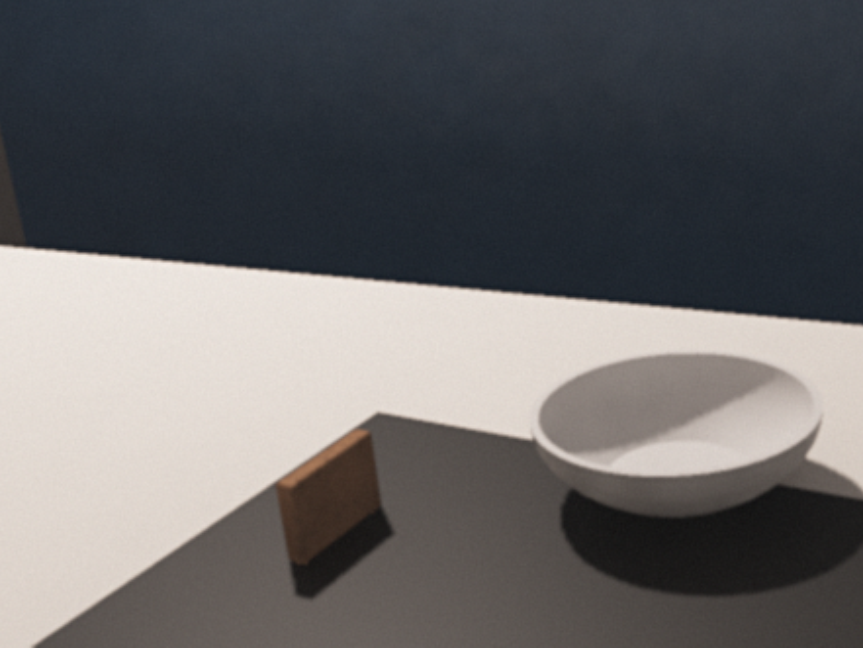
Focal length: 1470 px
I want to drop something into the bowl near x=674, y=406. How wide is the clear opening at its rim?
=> 130 mm
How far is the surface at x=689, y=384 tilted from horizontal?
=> 57 deg
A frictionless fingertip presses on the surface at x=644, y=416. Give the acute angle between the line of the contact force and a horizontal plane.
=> 50 deg
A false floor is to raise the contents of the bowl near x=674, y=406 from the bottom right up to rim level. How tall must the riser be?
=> 36 mm
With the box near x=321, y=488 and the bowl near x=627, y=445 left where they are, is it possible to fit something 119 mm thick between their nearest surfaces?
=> no
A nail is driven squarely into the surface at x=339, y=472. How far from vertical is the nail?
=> 90 deg
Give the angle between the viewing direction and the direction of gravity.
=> 69 deg
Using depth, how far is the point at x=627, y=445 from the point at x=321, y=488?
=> 158 mm
